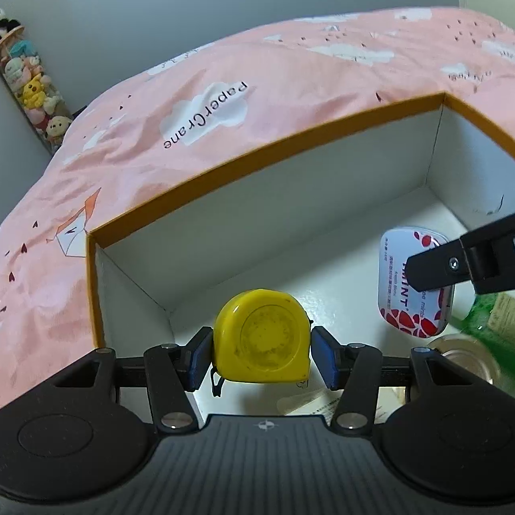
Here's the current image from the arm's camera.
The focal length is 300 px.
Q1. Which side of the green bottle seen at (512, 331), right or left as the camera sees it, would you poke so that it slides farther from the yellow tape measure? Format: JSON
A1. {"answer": "left"}

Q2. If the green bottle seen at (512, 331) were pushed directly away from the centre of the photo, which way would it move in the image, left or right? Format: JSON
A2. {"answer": "right"}

